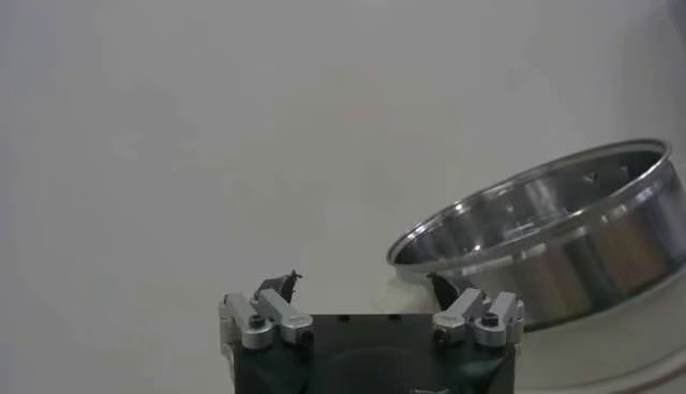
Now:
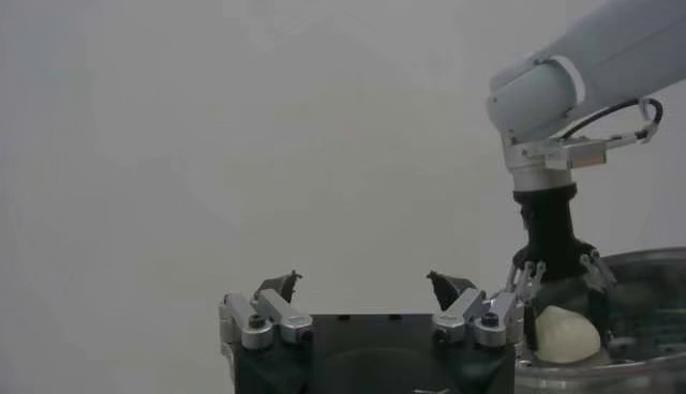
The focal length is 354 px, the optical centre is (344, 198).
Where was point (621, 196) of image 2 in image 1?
[534, 126]
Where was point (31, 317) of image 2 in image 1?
out of view
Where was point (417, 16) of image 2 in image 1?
out of view
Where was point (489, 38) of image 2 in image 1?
out of view
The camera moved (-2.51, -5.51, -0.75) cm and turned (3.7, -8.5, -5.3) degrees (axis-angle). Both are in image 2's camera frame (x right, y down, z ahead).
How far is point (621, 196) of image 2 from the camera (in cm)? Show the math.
Same point in image 1: (534, 126)
Lens distortion: small
With the camera's turn undone = (534, 126) rotated by (-3.7, 8.5, 5.3) degrees = (611, 166)
Disparity in y = 166 - 196 = -30 px
Pixels from centre = 166 - 198 = -32 px
Depth = (focal length · move down - pixels from centre · move ahead) / disparity = (354 · (-5.51) - (-32) · (-0.75)) / (-30) = (-1950.54 - 24) / (-30) = -1974.54 / (-30) = 65.8 cm
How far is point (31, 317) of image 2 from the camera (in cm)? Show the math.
Same point in image 1: out of view, so can't triangulate
Depth by eye ≈ 55.4 cm
